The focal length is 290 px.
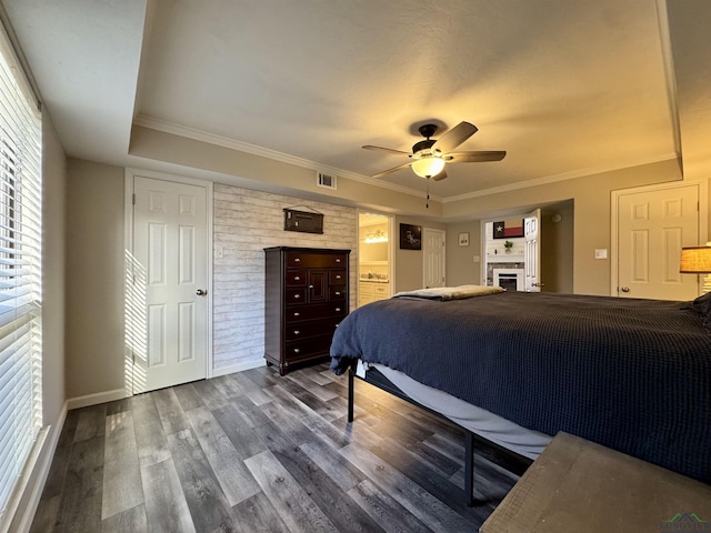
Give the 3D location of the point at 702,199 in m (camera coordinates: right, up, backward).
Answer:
(3.44, 0.67, -2.89)

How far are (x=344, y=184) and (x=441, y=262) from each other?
2816 mm

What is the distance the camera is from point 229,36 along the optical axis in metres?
1.53

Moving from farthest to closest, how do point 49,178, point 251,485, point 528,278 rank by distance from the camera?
point 528,278 → point 49,178 → point 251,485

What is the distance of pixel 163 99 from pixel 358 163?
195 cm

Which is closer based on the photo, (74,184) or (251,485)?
(251,485)

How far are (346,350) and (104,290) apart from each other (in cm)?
220

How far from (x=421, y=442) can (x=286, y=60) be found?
251 cm

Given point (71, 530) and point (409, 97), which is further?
point (409, 97)

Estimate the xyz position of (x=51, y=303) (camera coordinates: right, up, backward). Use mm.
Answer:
(-1935, -237, -1854)

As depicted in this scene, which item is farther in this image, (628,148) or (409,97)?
(628,148)

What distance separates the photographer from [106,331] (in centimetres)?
253

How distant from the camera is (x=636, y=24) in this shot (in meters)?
1.43

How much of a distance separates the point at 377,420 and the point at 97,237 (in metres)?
2.77

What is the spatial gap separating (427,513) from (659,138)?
143 inches

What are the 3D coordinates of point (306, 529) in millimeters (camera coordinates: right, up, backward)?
(-216, -1150, -1274)

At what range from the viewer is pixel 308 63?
1.74m

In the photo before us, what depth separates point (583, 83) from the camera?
1896 millimetres

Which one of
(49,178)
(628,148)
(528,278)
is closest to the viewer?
(49,178)

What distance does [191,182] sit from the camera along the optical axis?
9.55 feet

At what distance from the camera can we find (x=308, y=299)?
3.26m

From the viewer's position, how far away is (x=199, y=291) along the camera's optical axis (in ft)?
9.75

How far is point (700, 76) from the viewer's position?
4.89 ft
